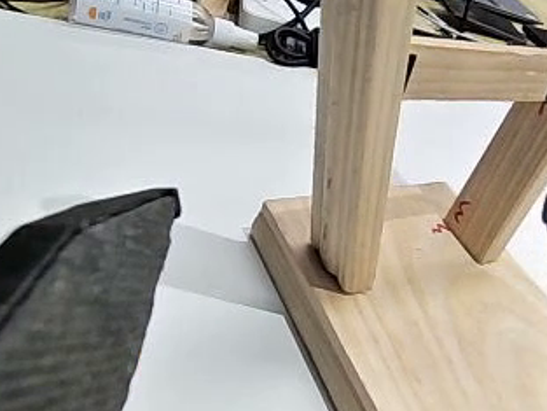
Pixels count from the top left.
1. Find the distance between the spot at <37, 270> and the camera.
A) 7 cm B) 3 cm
A
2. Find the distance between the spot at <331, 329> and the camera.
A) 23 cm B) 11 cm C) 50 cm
A
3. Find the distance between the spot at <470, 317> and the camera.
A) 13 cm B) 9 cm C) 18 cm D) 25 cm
D
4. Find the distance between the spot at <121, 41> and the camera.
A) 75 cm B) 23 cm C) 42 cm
C
